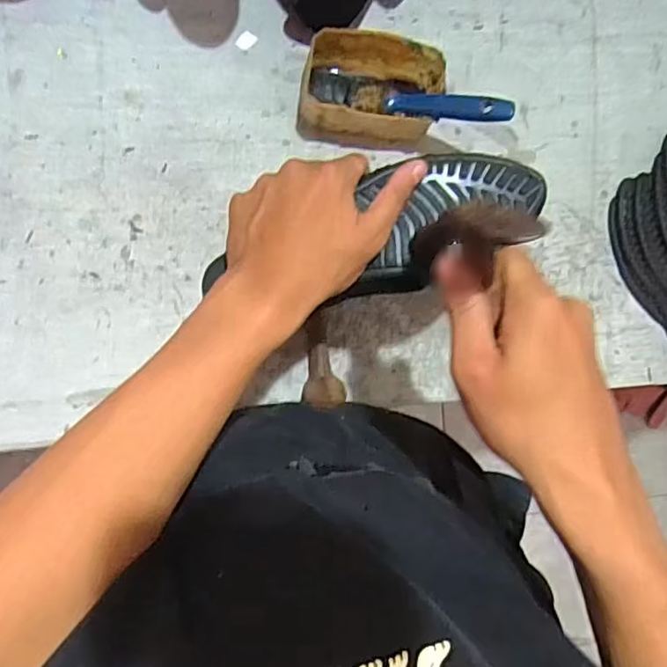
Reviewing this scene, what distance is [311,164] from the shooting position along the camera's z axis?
388mm

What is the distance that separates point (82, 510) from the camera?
0.276 m

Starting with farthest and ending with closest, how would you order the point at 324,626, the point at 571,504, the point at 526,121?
1. the point at 526,121
2. the point at 571,504
3. the point at 324,626

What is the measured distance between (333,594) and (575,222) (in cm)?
48.6

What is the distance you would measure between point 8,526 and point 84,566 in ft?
0.124

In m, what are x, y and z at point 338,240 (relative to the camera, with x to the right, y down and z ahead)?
(0.003, -0.058, 0.370)

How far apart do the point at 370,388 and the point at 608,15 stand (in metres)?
0.452

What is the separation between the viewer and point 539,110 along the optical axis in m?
0.611

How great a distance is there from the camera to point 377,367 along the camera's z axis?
59.7cm

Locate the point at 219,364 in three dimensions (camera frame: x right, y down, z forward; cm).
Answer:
(-6.4, 1.7, 33.3)

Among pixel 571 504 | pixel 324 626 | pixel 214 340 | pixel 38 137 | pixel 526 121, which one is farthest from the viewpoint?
pixel 526 121

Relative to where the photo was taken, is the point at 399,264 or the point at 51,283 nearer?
the point at 399,264

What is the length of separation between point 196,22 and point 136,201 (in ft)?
0.579

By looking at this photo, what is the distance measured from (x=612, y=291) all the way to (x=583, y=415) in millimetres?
391

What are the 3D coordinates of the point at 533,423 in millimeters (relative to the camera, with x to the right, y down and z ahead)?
(97, 44, 289)

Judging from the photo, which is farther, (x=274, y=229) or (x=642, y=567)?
(x=274, y=229)

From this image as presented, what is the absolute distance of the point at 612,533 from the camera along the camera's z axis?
277 mm

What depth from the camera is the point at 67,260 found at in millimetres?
551

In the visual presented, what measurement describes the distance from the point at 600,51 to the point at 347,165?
38.8 centimetres

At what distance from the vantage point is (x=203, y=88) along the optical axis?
1.843ft

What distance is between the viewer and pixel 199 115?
561mm

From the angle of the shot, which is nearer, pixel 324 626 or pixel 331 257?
pixel 324 626

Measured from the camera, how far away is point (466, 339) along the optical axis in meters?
0.302
